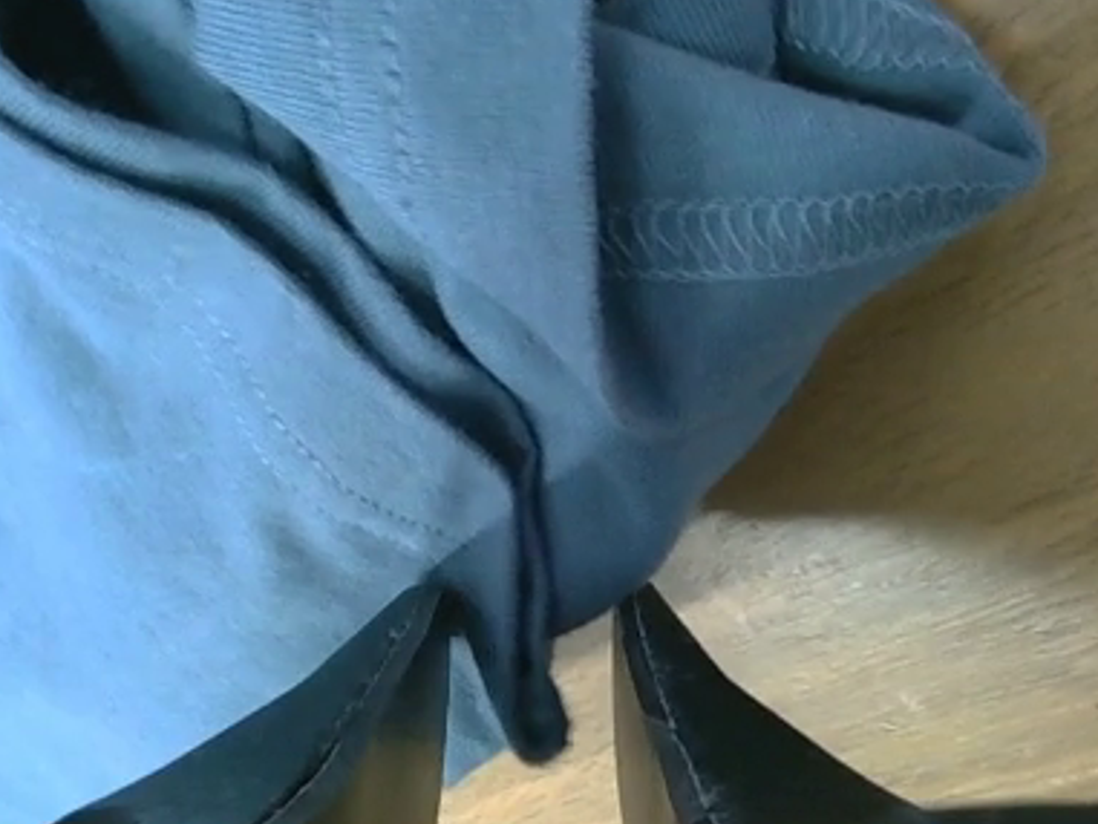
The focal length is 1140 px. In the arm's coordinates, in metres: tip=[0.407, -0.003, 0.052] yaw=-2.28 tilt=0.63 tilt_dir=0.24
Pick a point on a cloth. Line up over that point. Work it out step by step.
Cloth: at (378, 162)
Going straight down, the gripper lands at: (527, 608)
Gap right in the image ≈ -0.001 m
Gap up in the image ≈ 0.064 m
Image right, in the arm's axes = (cos(yaw), sin(yaw)) = (cos(-2.28), sin(-2.28)) = (-0.651, -0.759)
Image up, in the arm's axes = (-sin(yaw), cos(yaw)) = (0.759, -0.651)
Move = gap right · image right + gap up · image up = -0.001 · (-0.651, -0.759) + 0.064 · (0.759, -0.651) = (0.049, -0.041) m
Target = tip + move = (0.407, -0.003) + (0.049, -0.041) = (0.456, -0.044) m
Length of the move = √(0.049² + (-0.041)²) = 0.064 m
Lined up to begin with (within 0.02 m)? 0.064 ≥ 0.02, so no
